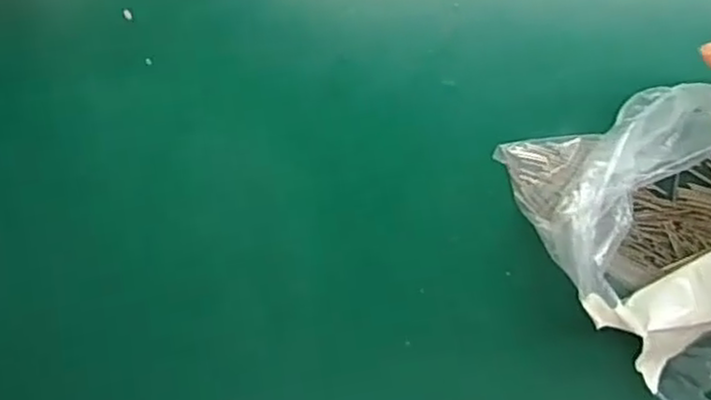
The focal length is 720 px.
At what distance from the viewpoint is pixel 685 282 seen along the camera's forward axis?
29.7cm

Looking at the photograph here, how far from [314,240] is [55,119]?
12.1 cm

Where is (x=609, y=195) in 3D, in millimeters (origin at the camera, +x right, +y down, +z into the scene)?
(98, -2, 273)

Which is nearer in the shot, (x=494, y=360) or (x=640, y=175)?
(x=640, y=175)

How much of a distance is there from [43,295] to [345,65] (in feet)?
0.542

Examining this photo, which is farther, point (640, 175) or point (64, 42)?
point (64, 42)

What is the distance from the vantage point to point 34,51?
301 millimetres

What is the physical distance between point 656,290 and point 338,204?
0.138 meters

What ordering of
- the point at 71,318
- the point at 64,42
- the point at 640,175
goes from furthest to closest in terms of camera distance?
the point at 71,318 > the point at 64,42 > the point at 640,175

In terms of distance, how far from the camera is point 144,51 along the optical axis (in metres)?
0.298

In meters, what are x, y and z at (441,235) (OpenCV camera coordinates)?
(0.037, 0.014, 0.311)

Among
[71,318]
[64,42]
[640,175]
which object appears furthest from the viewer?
[71,318]

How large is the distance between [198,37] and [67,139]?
7.0cm

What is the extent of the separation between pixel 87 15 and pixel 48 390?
164 millimetres

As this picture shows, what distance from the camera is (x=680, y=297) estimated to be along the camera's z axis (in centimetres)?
29.7

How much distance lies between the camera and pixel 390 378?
12.78 inches

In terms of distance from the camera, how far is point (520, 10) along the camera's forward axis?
0.976 ft

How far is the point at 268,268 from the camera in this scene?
312 millimetres

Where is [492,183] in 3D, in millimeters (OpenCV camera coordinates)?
(59, -8, 309)

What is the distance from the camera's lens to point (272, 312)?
31.8 cm

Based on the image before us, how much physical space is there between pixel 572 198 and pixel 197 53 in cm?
16.3

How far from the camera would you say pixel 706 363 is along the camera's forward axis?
315 mm

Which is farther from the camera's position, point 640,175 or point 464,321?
point 464,321
